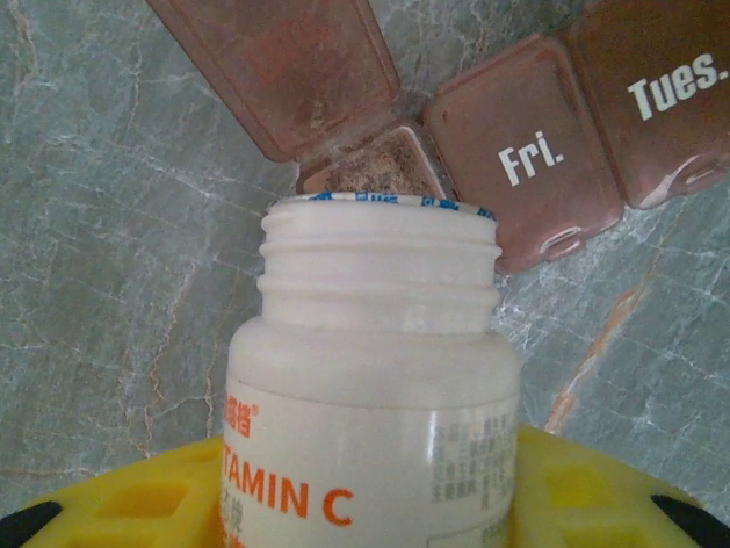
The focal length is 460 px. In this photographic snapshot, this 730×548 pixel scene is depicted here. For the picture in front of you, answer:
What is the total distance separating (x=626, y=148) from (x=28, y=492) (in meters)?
0.18

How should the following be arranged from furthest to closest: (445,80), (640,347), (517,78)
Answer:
(640,347) > (445,80) > (517,78)

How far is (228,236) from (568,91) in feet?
0.26

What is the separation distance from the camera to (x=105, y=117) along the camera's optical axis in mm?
103

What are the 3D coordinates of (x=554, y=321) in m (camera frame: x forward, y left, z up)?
(0.121, -0.050, -0.012)

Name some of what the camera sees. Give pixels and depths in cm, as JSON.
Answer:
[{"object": "containers", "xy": [532, 170], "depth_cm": 8.7}]

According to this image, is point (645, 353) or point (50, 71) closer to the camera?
point (50, 71)

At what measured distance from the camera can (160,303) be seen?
0.12 meters

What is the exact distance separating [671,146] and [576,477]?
0.06 m

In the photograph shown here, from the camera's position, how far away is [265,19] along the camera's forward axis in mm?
65

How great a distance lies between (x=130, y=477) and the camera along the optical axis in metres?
0.07

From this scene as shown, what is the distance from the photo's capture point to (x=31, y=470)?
13.4 cm

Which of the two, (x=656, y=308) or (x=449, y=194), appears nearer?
(x=449, y=194)

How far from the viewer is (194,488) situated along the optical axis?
66 mm

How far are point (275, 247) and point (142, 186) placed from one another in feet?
0.21

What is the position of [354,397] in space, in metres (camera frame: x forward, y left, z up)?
(0.054, 0.001, -0.015)

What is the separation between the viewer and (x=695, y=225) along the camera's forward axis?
0.374 feet

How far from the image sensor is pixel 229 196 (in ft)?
0.36
